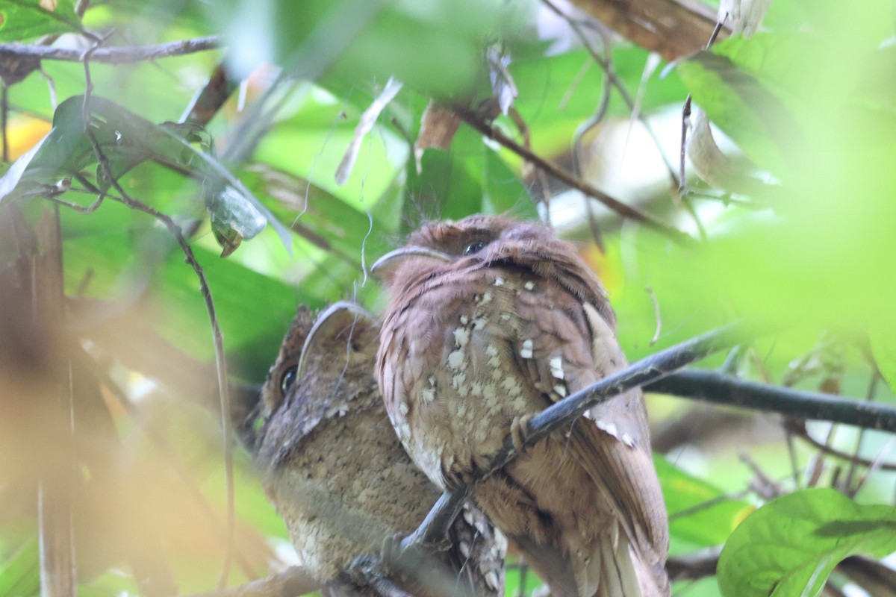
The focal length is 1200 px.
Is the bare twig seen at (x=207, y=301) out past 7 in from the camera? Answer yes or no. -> yes
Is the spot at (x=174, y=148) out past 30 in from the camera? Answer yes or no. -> no
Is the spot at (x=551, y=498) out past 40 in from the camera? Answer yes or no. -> no
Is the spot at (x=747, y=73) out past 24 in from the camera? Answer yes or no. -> no
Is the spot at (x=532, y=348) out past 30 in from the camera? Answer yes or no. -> no
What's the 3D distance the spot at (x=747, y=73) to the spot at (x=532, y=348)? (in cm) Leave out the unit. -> 12.3
